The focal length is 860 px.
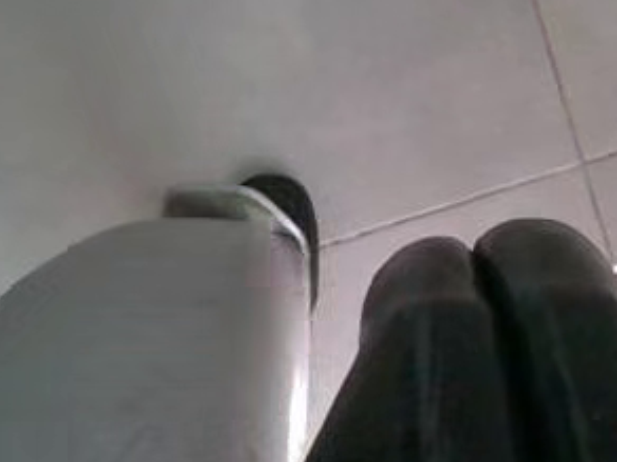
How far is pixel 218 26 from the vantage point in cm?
61.7

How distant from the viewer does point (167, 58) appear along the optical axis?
24.28 inches

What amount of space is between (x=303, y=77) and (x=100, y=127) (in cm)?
15.1

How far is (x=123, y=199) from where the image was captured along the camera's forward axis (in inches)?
24.45

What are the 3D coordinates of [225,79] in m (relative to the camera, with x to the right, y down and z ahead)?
(-0.060, -0.110, 0.618)

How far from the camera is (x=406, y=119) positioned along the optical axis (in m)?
0.63

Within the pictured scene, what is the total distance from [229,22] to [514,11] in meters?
0.21

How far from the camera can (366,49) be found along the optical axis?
2.046 feet

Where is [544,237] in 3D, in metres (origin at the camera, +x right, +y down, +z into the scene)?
(0.023, 0.001, 0.084)

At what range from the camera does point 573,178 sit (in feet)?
2.07

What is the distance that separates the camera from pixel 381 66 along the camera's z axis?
62.5cm

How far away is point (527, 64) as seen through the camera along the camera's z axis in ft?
2.05

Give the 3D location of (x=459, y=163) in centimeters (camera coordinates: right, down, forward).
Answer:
(11.3, -5.0, 63.0)

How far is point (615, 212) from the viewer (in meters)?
0.64
